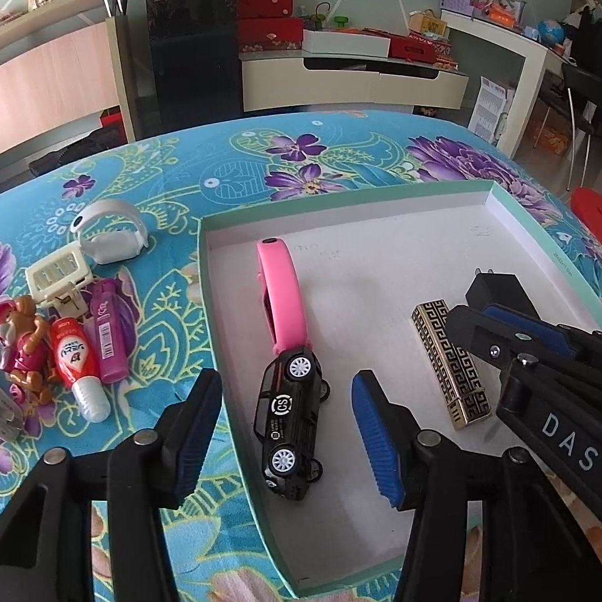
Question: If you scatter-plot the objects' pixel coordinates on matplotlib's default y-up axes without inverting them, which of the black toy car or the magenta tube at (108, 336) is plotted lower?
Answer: The magenta tube.

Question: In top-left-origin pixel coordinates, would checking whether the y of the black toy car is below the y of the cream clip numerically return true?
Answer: No.

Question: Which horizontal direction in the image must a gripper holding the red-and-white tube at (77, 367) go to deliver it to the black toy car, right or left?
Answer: Right.

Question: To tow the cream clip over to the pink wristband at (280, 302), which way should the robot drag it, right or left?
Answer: Right.

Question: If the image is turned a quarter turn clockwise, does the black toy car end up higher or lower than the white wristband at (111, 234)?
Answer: Lower.

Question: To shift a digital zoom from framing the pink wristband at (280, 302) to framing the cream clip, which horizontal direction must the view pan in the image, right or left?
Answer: Left.

